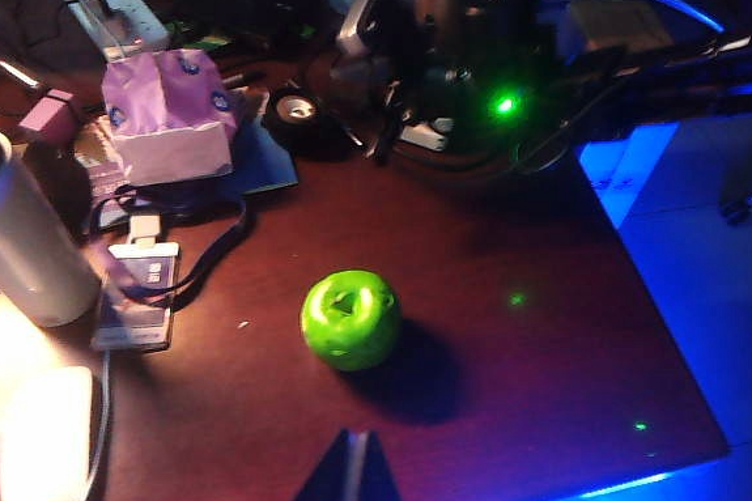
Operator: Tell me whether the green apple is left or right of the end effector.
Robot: From what I can see, left.
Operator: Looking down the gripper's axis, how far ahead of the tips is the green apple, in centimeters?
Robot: It's 30.6 centimeters.
